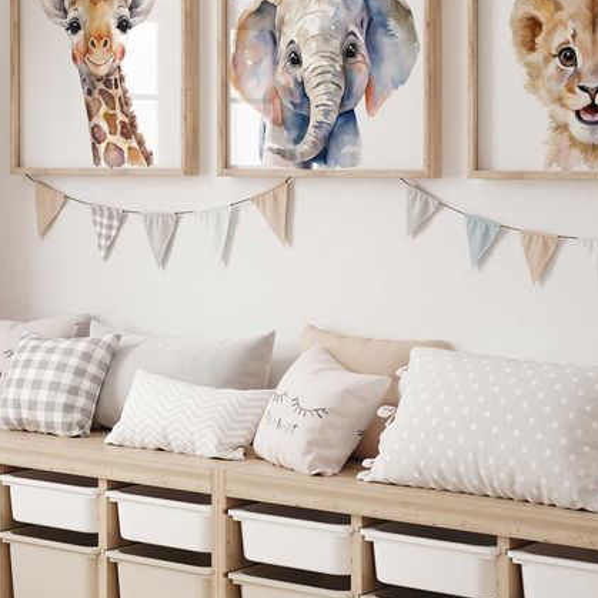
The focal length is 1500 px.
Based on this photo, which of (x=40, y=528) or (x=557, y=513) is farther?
(x=40, y=528)

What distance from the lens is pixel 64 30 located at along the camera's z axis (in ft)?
12.6

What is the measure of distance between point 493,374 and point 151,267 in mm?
1161

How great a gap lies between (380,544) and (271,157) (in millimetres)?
995

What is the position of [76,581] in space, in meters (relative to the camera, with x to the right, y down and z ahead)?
(-0.50, 0.63, 3.39)

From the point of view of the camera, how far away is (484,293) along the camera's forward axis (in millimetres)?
3221

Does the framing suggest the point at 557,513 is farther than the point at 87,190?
No

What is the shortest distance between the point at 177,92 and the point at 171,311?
544 mm

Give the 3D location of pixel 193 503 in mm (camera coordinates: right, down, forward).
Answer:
(-228, 440, 3264)

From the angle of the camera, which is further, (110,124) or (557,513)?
(110,124)

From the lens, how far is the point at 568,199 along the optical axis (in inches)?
122

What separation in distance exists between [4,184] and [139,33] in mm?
619

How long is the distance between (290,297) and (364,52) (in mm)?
606

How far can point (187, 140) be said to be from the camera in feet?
11.8

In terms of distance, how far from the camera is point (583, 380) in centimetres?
278

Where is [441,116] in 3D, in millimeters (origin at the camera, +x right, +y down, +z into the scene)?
(313, -400, 3260)

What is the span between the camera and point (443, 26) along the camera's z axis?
3.23m

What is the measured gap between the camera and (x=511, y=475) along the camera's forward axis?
2779 mm

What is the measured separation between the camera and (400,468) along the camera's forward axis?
2922mm

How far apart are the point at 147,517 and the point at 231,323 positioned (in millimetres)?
570

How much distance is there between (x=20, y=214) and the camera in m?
3.98
